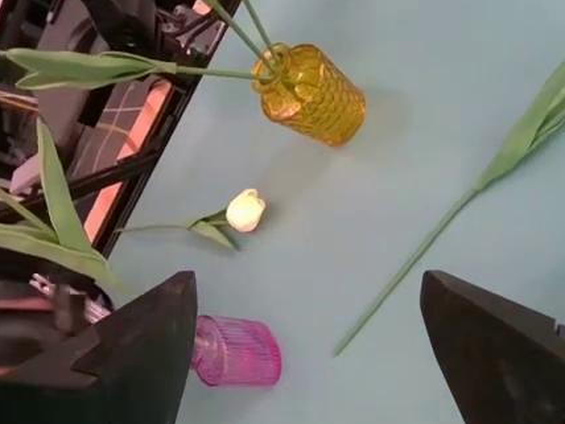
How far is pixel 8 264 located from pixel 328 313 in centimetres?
48.6

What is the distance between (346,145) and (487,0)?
16.4 centimetres

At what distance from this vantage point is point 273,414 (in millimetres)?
383

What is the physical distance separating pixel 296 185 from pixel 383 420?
0.754 ft

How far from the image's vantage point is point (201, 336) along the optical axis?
1.177 feet

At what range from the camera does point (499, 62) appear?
327 millimetres

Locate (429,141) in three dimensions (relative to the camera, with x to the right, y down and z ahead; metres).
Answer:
(0.120, -0.057, 0.351)

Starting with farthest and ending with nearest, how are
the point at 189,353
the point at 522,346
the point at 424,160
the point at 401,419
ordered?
the point at 424,160
the point at 401,419
the point at 189,353
the point at 522,346

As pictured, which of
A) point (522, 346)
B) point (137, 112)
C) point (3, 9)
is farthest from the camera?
point (3, 9)

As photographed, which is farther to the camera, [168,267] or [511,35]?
[168,267]

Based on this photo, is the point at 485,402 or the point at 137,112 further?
the point at 137,112

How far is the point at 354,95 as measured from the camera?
1.284ft

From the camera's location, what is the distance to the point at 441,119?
34.9 centimetres

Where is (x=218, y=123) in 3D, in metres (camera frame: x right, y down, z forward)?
(-0.086, -0.118, 0.575)

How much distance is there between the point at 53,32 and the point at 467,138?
1.213m

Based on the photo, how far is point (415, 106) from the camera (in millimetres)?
369

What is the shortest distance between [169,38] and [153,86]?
17.0 cm

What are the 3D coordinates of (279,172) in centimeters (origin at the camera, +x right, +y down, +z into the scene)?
(-0.4, -4.3, 46.7)

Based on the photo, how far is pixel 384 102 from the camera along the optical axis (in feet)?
1.289

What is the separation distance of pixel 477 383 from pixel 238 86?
1.740 feet

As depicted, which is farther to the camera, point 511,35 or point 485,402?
point 511,35

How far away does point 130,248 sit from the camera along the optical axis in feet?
2.136

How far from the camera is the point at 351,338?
0.350 m
